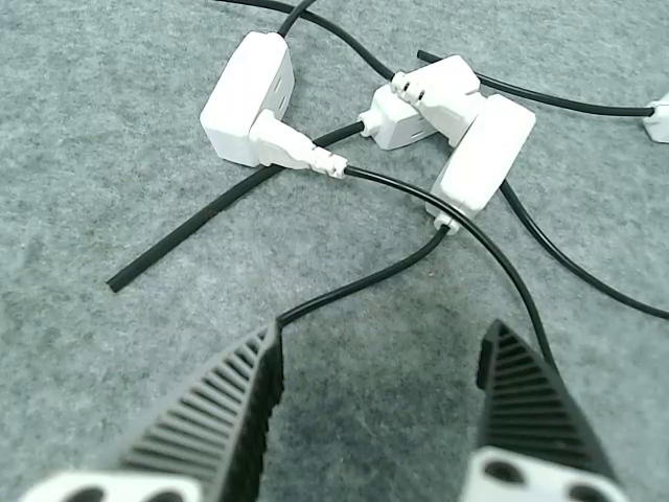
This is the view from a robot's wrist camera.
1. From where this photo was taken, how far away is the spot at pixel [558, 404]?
The distance between the lens and the spot at pixel [558, 404] is 8 centimetres.
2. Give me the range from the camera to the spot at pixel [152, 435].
From the lens, the spot at pixel [152, 435] is about 8 centimetres away.
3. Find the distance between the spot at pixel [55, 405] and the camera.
The spot at pixel [55, 405] is at a depth of 15 centimetres.
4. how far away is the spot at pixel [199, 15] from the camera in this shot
The spot at pixel [199, 15] sits 25 centimetres from the camera.
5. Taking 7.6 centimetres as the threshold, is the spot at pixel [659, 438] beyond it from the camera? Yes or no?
yes
